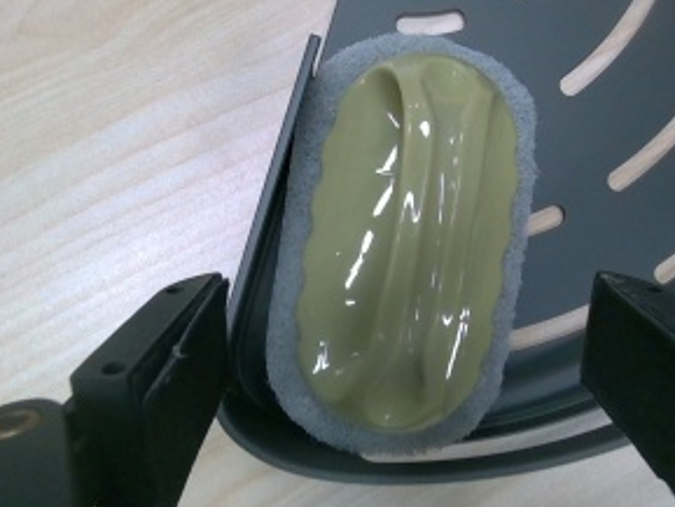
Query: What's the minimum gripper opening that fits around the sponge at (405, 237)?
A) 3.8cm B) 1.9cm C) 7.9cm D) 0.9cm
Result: C
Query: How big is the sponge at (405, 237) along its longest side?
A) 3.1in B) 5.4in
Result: B
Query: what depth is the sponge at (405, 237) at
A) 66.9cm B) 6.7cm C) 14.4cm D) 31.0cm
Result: C
